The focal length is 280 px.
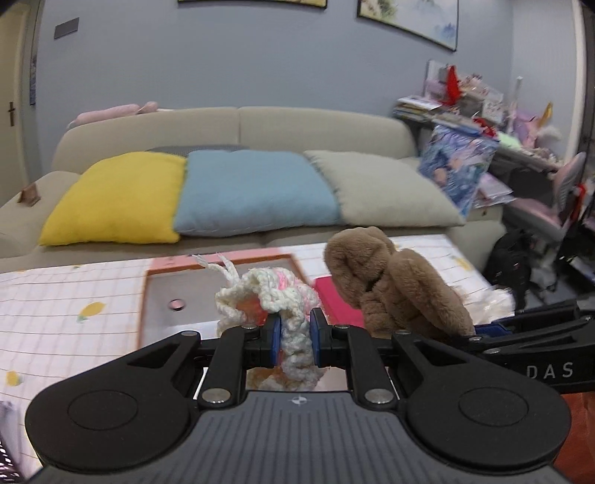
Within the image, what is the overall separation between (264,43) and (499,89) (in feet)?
6.326

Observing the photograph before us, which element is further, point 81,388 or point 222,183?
point 222,183

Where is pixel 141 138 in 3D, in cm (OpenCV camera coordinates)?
(-73.3, -51.7, 107.4)

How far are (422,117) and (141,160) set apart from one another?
55.08 inches

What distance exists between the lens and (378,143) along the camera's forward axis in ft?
4.589

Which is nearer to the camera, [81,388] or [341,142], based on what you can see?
[81,388]

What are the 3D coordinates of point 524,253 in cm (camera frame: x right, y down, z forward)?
(95.1, 1.9, 88.8)

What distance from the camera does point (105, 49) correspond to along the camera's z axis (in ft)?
2.975

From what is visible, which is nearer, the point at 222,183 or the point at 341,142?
the point at 222,183

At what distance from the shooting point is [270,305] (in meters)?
0.133

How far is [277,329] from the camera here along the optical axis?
12.1cm

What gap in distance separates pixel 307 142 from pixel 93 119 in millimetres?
1148

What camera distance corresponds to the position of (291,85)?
4.305 feet

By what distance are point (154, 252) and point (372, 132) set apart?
1.251 metres

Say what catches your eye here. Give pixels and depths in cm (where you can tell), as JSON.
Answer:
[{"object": "open tray", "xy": [179, 294], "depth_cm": 38.0}, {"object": "table", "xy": [56, 309]}]

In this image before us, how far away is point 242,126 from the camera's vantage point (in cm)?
120.0

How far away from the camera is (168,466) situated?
0.035 metres

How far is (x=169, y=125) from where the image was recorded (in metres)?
1.106
